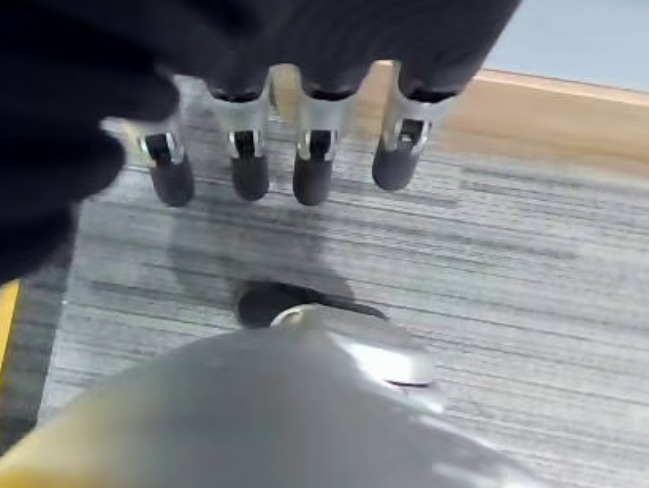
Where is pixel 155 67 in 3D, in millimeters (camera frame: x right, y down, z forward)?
(-24, -25, 69)

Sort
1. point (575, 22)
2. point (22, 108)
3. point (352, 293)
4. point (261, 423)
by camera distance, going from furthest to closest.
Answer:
point (352, 293)
point (575, 22)
point (261, 423)
point (22, 108)

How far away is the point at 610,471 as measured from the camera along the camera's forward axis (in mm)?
638

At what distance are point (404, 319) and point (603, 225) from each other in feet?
0.84

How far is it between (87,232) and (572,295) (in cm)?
57.5

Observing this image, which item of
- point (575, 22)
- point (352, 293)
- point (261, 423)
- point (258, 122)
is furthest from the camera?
point (352, 293)

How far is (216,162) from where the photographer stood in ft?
1.89

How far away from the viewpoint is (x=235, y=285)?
22.77 inches

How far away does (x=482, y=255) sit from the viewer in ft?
2.03

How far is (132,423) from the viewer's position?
0.09 m

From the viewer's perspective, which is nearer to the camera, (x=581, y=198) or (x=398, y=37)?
(x=398, y=37)

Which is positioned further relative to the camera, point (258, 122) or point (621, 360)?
point (621, 360)

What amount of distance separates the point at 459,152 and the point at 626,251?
0.737ft

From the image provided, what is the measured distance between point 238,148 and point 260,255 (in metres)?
0.40

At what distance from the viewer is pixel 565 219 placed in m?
0.63

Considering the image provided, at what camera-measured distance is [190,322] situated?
0.57 metres

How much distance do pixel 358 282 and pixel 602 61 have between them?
1.050 feet

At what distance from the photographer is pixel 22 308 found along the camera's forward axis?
55.7 cm

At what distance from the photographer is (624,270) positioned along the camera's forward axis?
0.64 meters

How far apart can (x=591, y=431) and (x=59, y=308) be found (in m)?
0.64

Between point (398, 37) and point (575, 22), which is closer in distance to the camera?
point (398, 37)

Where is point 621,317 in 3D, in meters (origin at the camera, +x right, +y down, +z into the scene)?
(0.342, 0.085, 0.645)

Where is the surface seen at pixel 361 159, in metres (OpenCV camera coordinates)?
(0.043, -0.102, 0.604)
